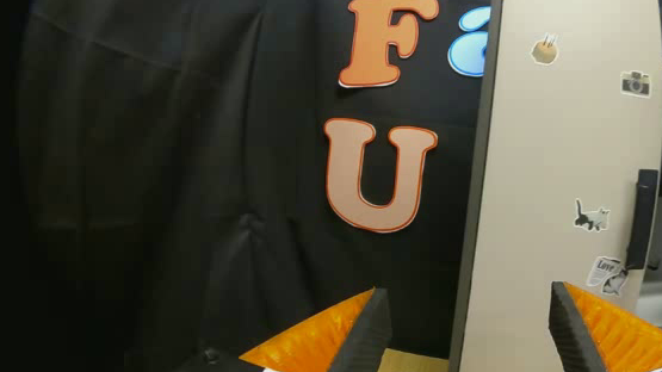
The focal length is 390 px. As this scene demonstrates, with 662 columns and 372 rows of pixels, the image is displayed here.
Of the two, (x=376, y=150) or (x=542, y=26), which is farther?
(x=376, y=150)

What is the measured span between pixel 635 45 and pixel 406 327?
1.112 meters

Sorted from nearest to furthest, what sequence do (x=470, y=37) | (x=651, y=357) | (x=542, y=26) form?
1. (x=651, y=357)
2. (x=542, y=26)
3. (x=470, y=37)

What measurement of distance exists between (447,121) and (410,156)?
16.2 cm

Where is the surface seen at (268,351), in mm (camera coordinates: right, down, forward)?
(-25, 60, 114)

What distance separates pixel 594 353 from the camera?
0.082m

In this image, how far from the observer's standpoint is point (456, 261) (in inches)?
41.42

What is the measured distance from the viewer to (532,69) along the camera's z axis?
42.7 cm

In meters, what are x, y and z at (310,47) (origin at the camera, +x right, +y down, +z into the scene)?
(-0.094, -0.534, 1.254)

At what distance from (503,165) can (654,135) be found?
217 mm

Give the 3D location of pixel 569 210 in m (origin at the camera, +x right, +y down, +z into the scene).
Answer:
(0.301, 0.046, 0.421)

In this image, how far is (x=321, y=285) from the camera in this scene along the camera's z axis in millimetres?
1337

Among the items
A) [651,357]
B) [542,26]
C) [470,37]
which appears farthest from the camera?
[470,37]

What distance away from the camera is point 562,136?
0.417 m

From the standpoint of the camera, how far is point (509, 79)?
44.3 centimetres

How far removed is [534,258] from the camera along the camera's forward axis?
44.8cm

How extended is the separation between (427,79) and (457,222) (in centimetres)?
48.2

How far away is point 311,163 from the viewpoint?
1.267m

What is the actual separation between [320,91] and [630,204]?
3.337 feet

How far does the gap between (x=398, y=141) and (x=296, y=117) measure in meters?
0.385

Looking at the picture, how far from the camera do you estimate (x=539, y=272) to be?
448 mm

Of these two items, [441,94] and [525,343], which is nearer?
[525,343]
